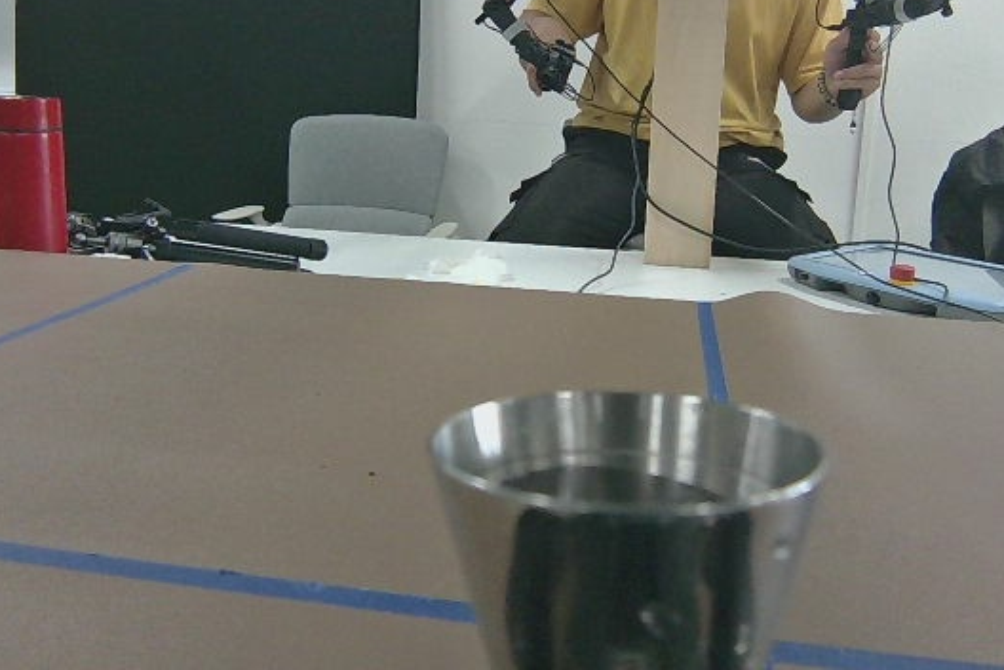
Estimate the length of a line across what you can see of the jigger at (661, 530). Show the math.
Real span ≈ 7.6 cm
Edge pixels: (453, 530), (805, 530)
Span in the image = 805 - 453 = 352 px
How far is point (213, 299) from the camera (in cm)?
60.8
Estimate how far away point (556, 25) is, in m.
1.700
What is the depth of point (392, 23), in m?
2.424
